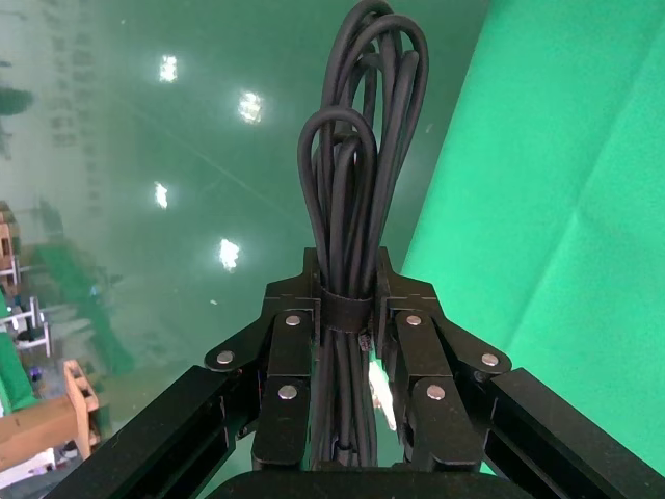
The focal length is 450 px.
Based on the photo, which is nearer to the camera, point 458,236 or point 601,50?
point 601,50

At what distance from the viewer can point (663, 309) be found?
0.295m

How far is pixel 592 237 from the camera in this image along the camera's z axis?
0.314m

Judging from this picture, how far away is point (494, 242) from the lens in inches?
14.33

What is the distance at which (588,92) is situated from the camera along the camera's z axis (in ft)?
0.974

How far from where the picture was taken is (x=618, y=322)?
315mm

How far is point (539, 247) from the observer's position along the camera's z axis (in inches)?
13.39

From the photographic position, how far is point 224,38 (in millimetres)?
551

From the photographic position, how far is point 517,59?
322 mm

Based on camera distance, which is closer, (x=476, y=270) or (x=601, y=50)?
(x=601, y=50)

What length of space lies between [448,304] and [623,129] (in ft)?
0.621

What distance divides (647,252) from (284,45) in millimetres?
384

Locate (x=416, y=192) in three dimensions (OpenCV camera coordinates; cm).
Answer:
(7.4, -5.0, 40.5)

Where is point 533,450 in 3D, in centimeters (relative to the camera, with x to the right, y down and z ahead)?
(4.1, 4.2, 9.3)

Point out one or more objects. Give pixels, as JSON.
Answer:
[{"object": "data cable", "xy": [354, 188]}]

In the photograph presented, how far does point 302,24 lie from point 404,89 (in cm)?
37.8
